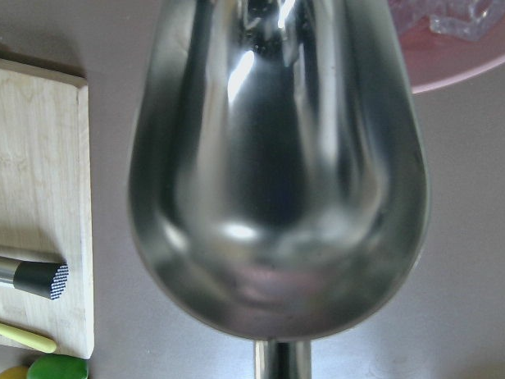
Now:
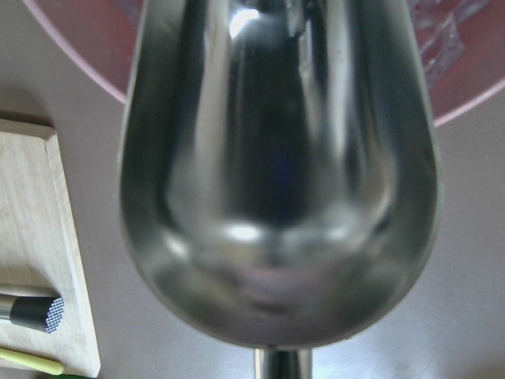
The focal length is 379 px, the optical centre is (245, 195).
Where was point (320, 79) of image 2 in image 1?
moved
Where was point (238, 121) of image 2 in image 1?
moved
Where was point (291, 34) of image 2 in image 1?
moved
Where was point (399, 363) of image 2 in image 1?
[397, 356]
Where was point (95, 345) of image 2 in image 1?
[92, 323]
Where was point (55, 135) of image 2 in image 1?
[86, 86]
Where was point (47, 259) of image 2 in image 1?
[58, 221]
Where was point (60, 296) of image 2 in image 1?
[65, 263]
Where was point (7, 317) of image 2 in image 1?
[10, 281]
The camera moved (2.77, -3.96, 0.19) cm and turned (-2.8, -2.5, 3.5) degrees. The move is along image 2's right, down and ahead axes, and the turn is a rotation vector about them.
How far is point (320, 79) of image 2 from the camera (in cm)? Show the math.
Same point in image 1: it moved, so can't triangulate
Estimated depth ≈ 8.6 cm
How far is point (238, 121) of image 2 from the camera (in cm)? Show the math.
Same point in image 1: it moved, so can't triangulate
Estimated depth ≈ 8.4 cm
